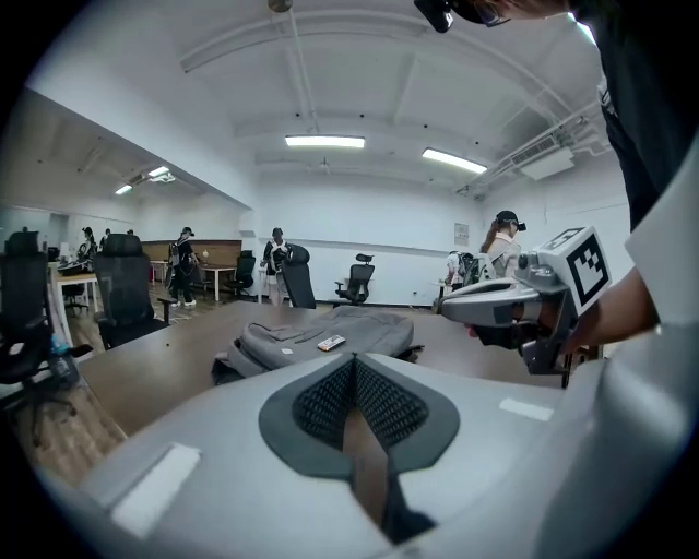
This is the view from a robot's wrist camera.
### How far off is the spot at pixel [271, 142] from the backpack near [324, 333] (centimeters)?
That's roughly 365.9 centimeters.

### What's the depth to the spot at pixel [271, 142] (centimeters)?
It's roughly 246.5 centimeters from the lens.

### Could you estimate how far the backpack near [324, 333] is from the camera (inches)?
The backpack near [324, 333] sits about 17.9 inches away.

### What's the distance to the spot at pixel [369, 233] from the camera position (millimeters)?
3488 millimeters or so.

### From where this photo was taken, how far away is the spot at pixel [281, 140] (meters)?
2.419 meters, roughly.

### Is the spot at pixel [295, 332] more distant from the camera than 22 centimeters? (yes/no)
yes

